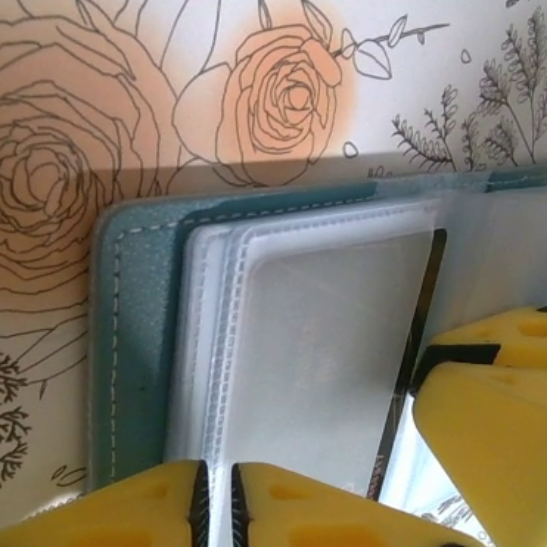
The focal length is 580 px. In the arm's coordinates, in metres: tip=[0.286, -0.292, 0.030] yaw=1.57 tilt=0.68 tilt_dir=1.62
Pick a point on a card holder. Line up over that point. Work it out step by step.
Card holder: at (133, 336)
Spot straight below the gripper: (197, 466)
Offset right in the image ≈ -0.007 m
Offset up in the image ≈ 0.026 m
Image right, in the arm's axes = (cos(yaw), sin(yaw)) = (cos(1.57), sin(1.57)) = (0.001, 1.000)
Image up, in the arm's axes = (-sin(yaw), cos(yaw)) = (-1.000, 0.001)
Move = offset right × image right + offset up × image up = -0.007 × (0.001, 1.000) + 0.026 × (-1.000, 0.001) = (-0.026, -0.007) m
Goal = tip + move = (0.286, -0.292) + (-0.026, -0.007) = (0.260, -0.299) m
Distance to move = √((-0.026)² + (-0.007)²) = 0.027 m
Lined up before moving (within 0.02 m)? 0.027 ≥ 0.02, so no
